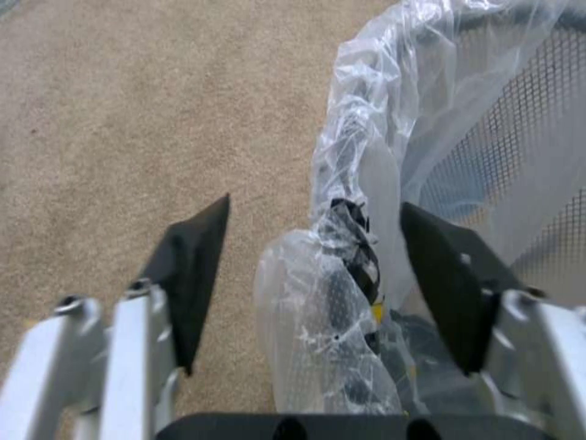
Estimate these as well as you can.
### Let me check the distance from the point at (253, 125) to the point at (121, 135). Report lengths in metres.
0.191

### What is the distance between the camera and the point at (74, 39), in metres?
0.503

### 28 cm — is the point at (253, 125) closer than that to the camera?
no

